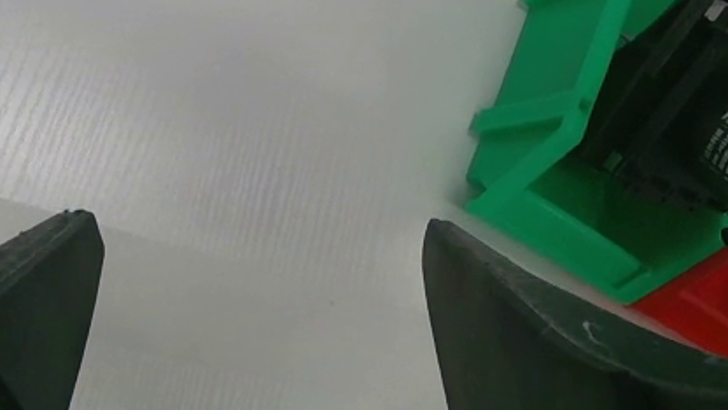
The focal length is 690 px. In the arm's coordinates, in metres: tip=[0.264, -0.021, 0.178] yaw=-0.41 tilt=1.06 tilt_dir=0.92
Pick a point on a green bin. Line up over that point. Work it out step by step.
Green bin: at (625, 242)
Spot straight below the gripper: (121, 230)
Gap right in the picture ≈ 0.272 m
Gap up in the picture ≈ -0.004 m
Picture right, in the arm's axes = (cos(yaw), sin(yaw)) = (cos(-0.41), sin(-0.41)) = (0.917, -0.399)
Picture up, in the arm's axes = (-sin(yaw), cos(yaw)) = (0.399, 0.917)
Move = gap right · picture right + gap up · picture up = 0.272 · (0.917, -0.399) + (-0.004) · (0.399, 0.917) = (0.248, -0.112) m
New position = tip + move = (0.264, -0.021) + (0.248, -0.112) = (0.512, -0.133) m
Distance to move = √(0.248² + (-0.112)²) = 0.272 m
Lined up before moving (within 0.02 m)? 0.272 ≥ 0.02, so no
